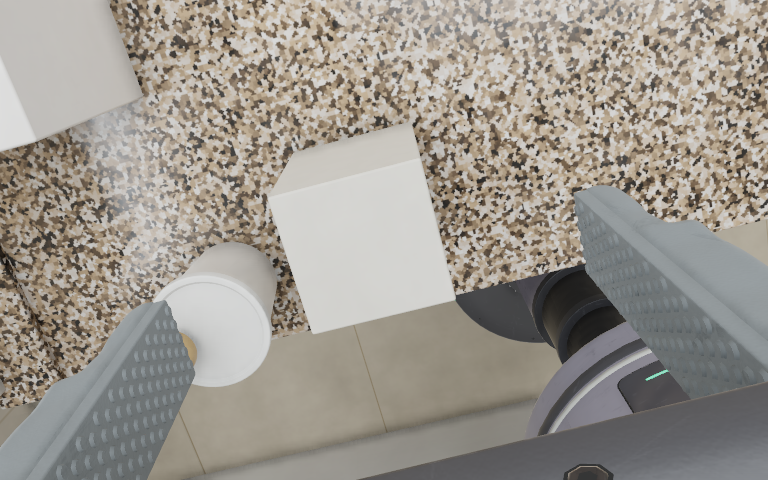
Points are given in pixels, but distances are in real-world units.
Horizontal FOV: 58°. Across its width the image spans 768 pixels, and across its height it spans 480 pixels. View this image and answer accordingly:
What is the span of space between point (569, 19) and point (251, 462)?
1.54m

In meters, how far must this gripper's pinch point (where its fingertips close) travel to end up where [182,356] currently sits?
0.06

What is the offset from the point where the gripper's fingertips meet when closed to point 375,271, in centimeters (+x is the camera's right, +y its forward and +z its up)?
(-0.4, 30.8, -1.0)

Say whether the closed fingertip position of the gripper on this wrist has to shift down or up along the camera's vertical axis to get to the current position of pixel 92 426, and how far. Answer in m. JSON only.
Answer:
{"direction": "down", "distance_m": 0.024}

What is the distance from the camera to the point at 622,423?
0.07 meters

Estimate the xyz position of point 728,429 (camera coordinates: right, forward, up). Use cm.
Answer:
(3.3, 6.7, -1.8)

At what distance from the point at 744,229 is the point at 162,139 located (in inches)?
56.72

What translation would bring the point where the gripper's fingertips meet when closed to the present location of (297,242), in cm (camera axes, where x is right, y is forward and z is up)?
(-5.9, 30.1, 1.1)

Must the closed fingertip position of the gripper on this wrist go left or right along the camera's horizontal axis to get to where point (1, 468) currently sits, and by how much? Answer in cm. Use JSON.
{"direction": "left", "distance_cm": 6.5}

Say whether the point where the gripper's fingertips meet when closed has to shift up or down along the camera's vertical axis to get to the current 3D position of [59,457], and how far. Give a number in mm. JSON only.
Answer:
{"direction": "down", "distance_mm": 26}

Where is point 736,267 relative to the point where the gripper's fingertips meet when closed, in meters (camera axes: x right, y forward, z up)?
(0.062, -0.068, 0.008)

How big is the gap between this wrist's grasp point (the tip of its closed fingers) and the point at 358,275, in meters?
0.31

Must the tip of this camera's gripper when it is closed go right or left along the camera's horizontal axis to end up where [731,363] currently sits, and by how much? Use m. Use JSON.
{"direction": "right", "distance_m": 0.054}

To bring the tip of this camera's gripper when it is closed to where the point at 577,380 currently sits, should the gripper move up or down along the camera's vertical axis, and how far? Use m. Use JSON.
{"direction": "down", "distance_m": 0.125}

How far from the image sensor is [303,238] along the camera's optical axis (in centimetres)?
48.5

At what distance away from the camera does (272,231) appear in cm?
64.1

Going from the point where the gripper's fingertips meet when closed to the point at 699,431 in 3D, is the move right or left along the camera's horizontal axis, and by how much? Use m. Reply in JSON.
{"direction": "right", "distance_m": 0.033}

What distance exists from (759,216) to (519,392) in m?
1.18

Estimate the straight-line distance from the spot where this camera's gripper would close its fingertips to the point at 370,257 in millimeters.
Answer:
305

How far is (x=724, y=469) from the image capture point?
62 millimetres
